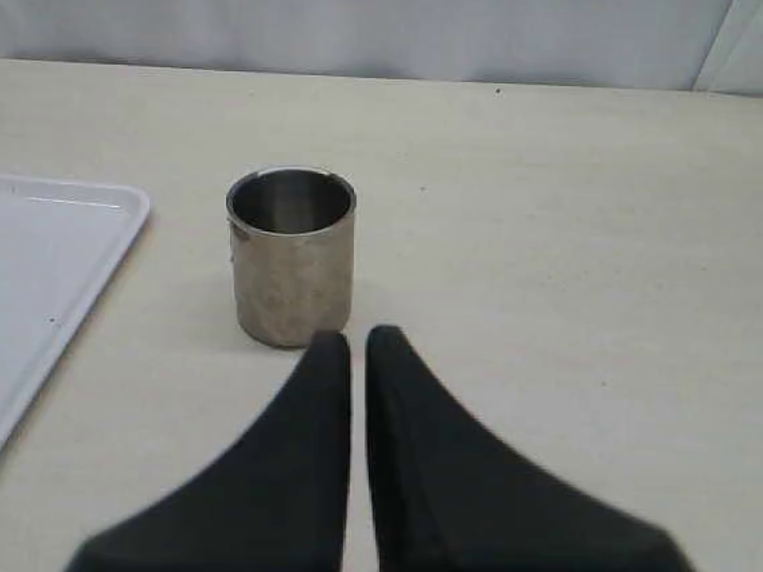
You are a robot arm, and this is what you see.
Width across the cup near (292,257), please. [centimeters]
6.8 centimeters
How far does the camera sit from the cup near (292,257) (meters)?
0.338 meters
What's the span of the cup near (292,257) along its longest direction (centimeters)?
10.3 centimeters
